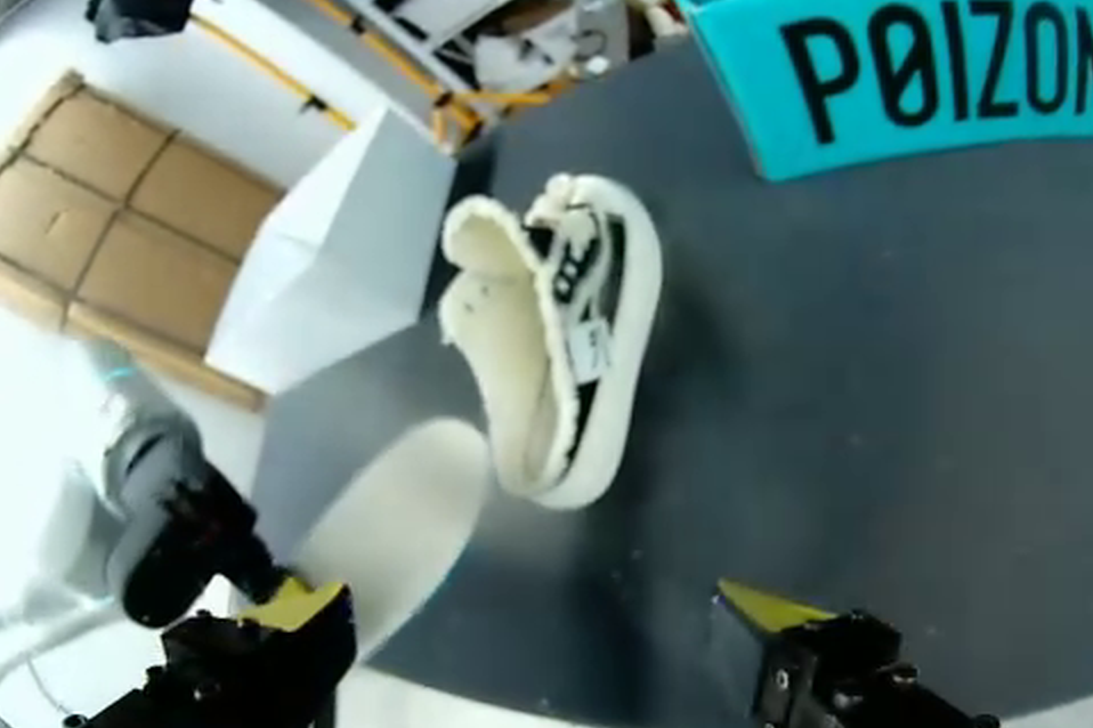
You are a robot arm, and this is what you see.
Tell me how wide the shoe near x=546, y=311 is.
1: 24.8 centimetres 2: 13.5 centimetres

2

